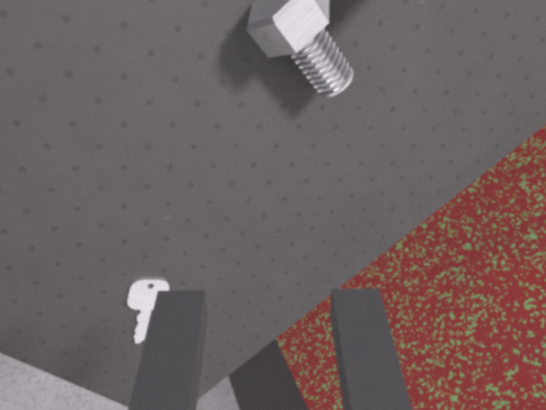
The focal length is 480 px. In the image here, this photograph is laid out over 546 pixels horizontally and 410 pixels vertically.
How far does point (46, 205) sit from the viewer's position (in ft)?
0.76

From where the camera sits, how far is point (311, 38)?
0.655ft

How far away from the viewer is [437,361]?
0.62 metres

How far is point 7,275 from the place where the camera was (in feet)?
0.80

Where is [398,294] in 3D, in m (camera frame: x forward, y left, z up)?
(0.705, -0.185, -0.132)

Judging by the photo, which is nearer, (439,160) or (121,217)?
(121,217)

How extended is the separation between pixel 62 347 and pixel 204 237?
0.11 meters

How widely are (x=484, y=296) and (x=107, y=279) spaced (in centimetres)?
52.8

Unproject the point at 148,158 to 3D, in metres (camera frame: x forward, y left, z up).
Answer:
(0.237, 0.062, 0.023)

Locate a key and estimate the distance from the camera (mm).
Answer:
[144, 301], 280 mm

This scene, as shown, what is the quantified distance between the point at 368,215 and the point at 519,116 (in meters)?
0.12

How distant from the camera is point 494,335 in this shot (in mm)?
597

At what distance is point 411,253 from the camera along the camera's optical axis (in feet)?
2.41

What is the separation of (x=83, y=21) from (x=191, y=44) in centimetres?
4.5

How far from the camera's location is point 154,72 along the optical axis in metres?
0.22

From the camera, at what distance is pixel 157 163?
240mm

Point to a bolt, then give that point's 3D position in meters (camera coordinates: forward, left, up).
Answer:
(297, 29), at (0.196, -0.010, 0.072)

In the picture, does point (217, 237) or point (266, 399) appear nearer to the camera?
point (217, 237)

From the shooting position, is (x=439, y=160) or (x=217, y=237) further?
(x=439, y=160)
